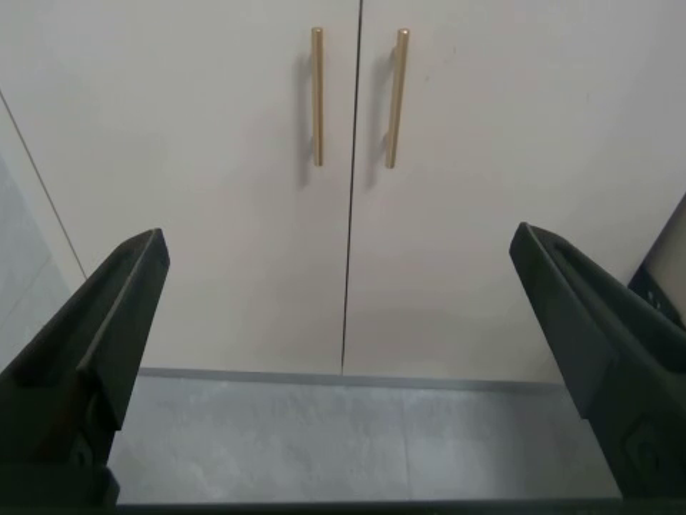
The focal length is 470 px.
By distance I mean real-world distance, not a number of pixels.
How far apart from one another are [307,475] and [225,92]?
2.162ft

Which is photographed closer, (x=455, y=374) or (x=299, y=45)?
(x=299, y=45)

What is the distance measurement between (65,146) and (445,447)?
0.788 meters

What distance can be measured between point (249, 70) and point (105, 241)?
330 millimetres

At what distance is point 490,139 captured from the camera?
1.712ft

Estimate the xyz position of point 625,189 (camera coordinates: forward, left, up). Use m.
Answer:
(0.561, -0.330, 0.080)

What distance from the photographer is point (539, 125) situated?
1.674 ft

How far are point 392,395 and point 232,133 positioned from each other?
2.069 ft

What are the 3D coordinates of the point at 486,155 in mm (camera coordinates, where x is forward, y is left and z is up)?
(535, -162, 116)

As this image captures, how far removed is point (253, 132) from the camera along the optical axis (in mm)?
515

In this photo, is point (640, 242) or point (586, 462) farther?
point (586, 462)

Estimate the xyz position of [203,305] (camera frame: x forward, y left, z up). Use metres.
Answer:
(0.710, 0.220, -0.076)

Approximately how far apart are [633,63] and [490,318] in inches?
15.22

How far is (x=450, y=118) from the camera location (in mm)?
505

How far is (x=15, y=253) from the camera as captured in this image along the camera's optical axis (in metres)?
0.564

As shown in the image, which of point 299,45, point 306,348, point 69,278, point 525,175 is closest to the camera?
point 299,45

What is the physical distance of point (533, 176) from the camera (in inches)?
21.79

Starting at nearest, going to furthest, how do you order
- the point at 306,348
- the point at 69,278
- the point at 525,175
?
1. the point at 525,175
2. the point at 69,278
3. the point at 306,348

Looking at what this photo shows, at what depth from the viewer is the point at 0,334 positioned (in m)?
0.542

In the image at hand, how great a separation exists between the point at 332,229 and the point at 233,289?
0.624 ft

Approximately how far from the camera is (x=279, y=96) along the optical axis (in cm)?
48.8

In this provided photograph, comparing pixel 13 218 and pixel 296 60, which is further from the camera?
pixel 13 218

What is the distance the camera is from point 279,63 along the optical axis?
0.464 metres
